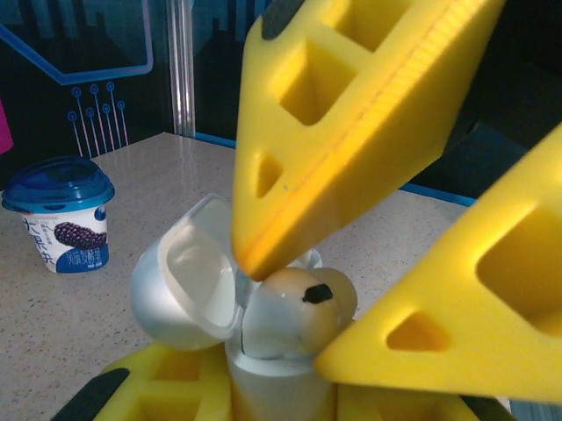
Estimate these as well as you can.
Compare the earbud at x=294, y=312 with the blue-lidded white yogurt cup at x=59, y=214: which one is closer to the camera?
earbud
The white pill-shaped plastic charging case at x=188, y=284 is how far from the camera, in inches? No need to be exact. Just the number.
2
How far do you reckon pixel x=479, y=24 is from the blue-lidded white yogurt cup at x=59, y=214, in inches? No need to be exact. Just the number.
15
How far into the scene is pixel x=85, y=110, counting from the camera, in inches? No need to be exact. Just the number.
25
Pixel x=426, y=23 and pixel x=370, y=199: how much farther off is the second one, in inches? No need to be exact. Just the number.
1
